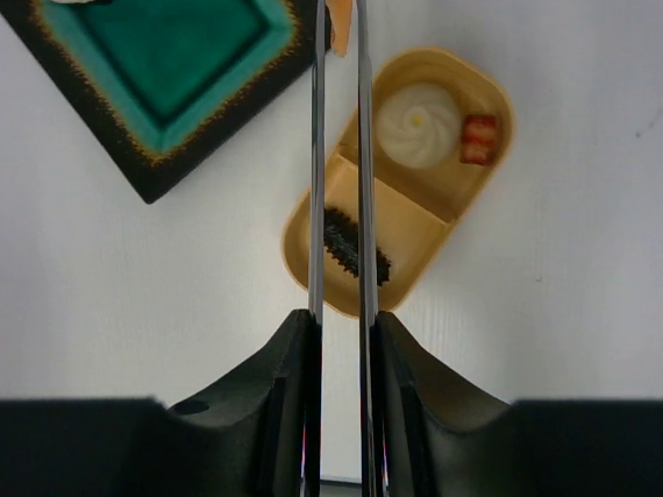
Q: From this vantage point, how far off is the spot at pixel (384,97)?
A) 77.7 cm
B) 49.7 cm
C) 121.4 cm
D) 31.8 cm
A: D) 31.8 cm
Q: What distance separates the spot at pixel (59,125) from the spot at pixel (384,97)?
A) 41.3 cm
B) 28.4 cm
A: B) 28.4 cm
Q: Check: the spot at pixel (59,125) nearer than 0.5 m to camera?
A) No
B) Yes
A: B) Yes
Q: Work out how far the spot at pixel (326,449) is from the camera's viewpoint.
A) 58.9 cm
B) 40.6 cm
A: B) 40.6 cm
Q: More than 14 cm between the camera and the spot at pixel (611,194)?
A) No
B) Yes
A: B) Yes
